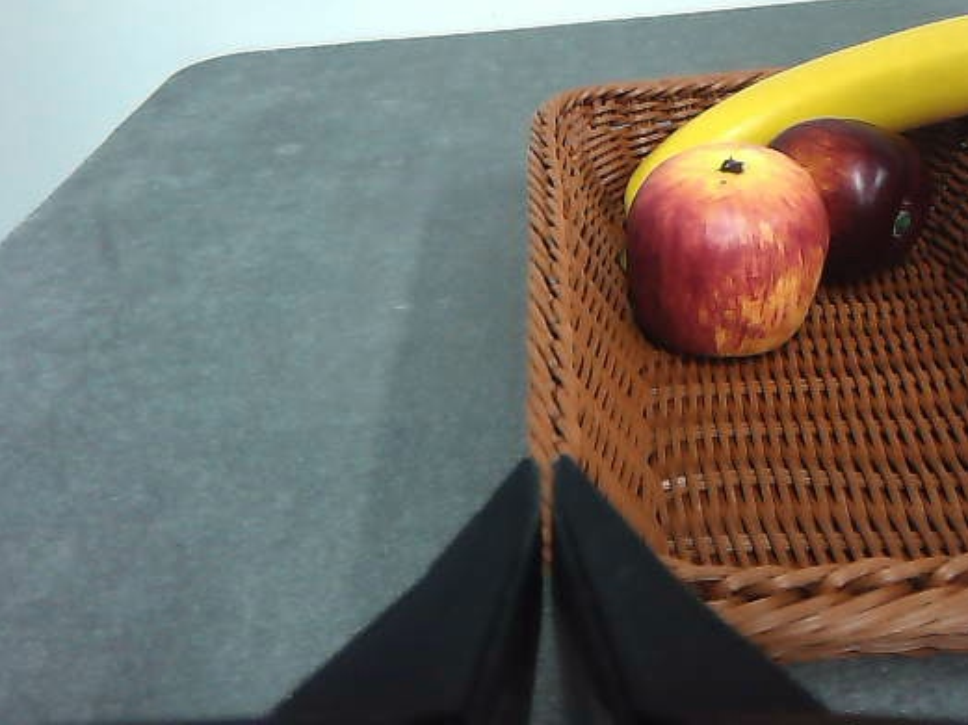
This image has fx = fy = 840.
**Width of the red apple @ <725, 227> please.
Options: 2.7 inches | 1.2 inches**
2.7 inches

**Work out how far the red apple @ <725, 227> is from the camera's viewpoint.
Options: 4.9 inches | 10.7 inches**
10.7 inches

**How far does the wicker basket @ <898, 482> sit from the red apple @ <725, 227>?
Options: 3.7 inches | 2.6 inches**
3.7 inches

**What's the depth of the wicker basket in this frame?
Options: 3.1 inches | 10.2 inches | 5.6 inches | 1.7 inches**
10.2 inches

